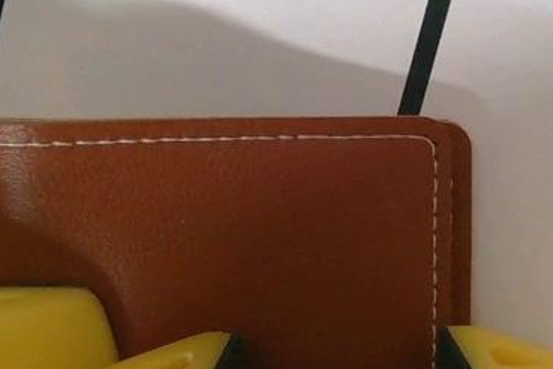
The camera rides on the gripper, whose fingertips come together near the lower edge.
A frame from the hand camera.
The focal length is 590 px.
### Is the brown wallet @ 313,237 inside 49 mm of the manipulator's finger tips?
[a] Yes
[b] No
[a] Yes

